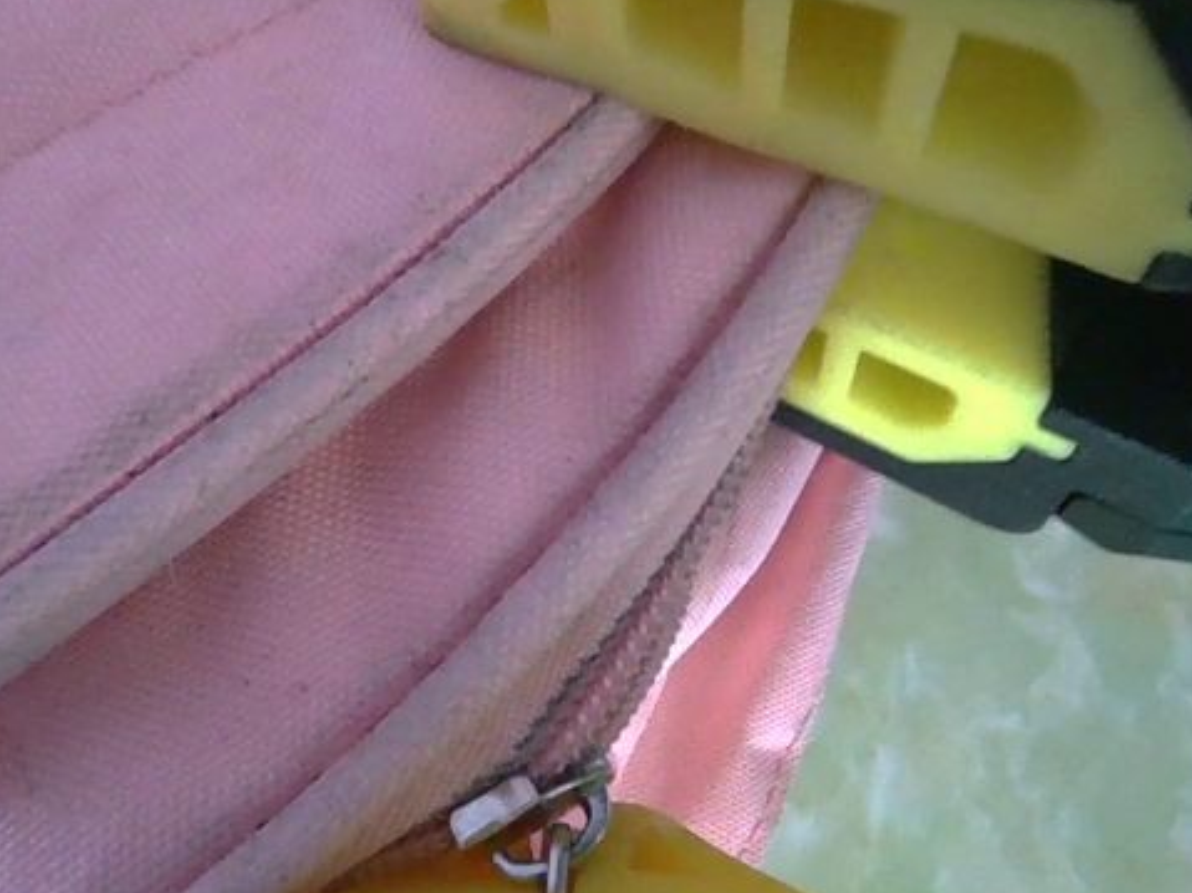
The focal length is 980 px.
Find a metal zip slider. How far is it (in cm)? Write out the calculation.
Location: (511, 814)
Opposite edges: (508, 877), (611, 779)
Size in pixels = √((611 - 508)² + (877 - 779)²) = 142 px
Actual size ≈ 1.2 cm
Distance from the camera = focal length · actual size / size in pixels = 980 · 1.2 / 142 = 8.3 cm
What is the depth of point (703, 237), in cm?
7.9
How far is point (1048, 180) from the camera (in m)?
0.060
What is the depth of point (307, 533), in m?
0.076
